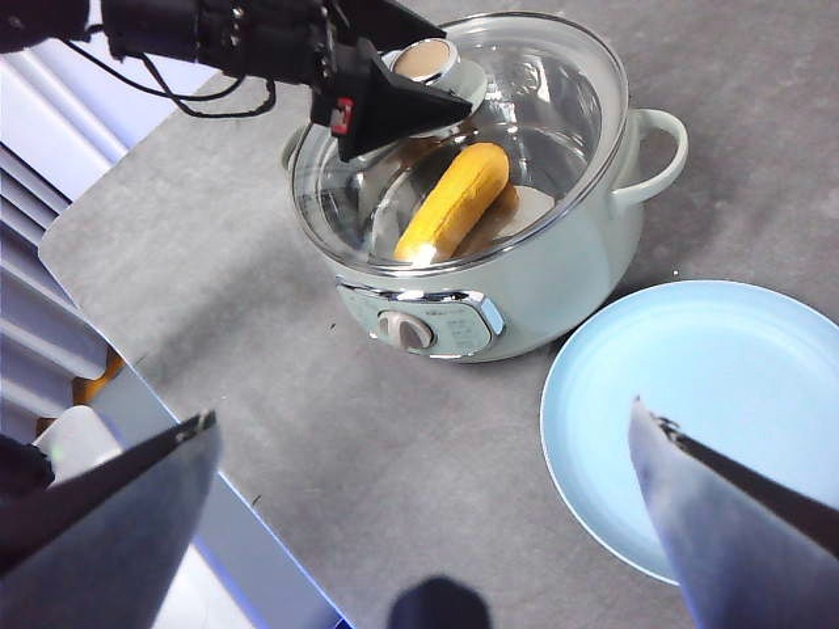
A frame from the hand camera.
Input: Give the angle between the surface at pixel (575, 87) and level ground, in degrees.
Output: 78°
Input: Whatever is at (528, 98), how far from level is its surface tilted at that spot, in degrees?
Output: 77°
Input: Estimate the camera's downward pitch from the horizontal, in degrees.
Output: 53°
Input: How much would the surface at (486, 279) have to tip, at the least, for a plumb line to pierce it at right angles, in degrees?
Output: 84°
